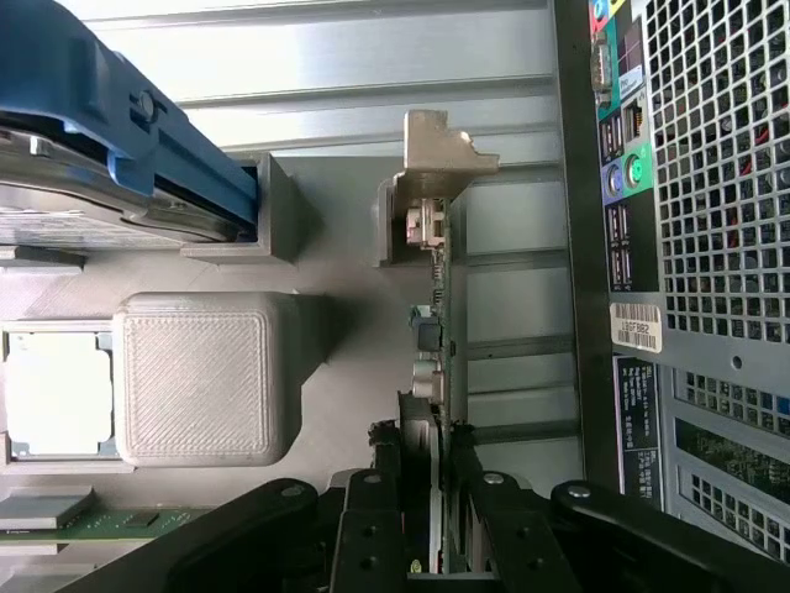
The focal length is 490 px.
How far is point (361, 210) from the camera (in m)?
0.218
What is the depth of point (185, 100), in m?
0.220
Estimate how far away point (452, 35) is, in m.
0.219
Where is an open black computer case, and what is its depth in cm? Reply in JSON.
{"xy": [717, 184], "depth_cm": 13.4}
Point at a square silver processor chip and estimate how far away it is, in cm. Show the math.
Position in the image: (54, 394)
Endpoints: (59, 332), (59, 455)
Span in pixels = 455 - 332 = 123 px
Physical span ≈ 5.2 cm
Depth = focal length · physical span / span in pixels = 490 · 5.2 / 123 = 20.7 cm
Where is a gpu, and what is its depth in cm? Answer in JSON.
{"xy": [431, 328], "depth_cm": 15.0}
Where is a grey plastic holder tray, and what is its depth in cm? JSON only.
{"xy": [333, 371], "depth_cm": 21.9}
